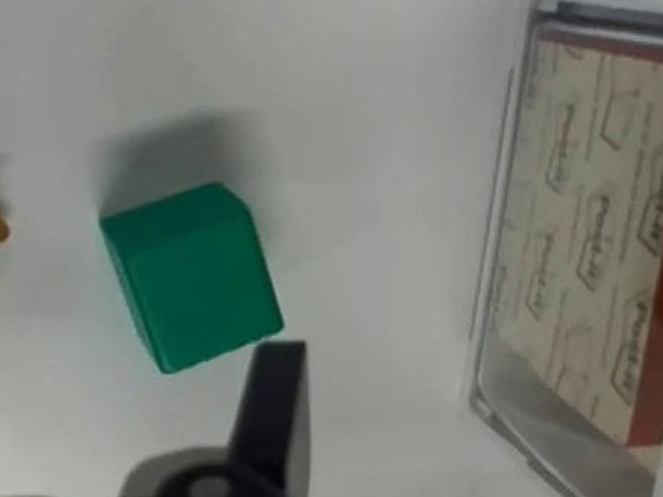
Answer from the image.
Q1. How much jaw opening does the green block require? Measure in inches.
A1. 1.2 inches

